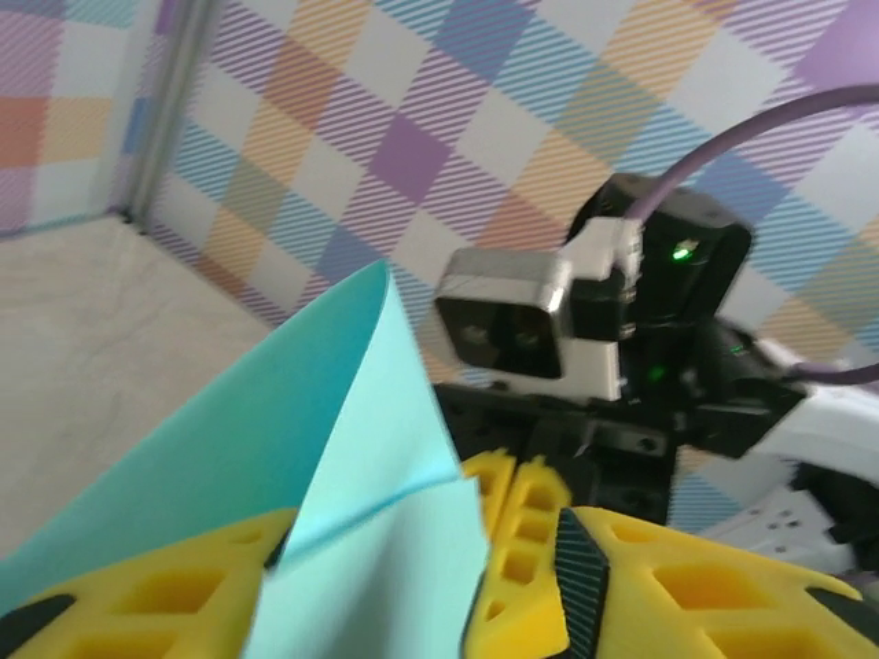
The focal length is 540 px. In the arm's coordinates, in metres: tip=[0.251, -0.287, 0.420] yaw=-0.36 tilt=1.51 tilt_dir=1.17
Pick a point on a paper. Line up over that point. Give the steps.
Paper: pixel (309, 611)
Going straight down, the gripper lands at: (387, 593)
Gap right in the picture ≈ -0.017 m
Gap up in the picture ≈ -0.013 m
Picture right, in the arm's axes = (cos(yaw), sin(yaw)) = (cos(-0.36), sin(-0.36)) = (0.936, -0.352)
Picture up, in the arm's axes = (-sin(yaw), cos(yaw)) = (0.352, 0.936)
Move = gap right · picture right + gap up · picture up = -0.017 · (0.936, -0.352) + (-0.013) · (0.352, 0.936) = (-0.020, -0.006) m
Target = tip + move = (0.251, -0.287) + (-0.020, -0.006) = (0.231, -0.293) m
Length of the move = √((-0.020)² + (-0.006)²) = 0.021 m
Lined up before the move (within 0.02 m)? 0.021 ≥ 0.02, so no
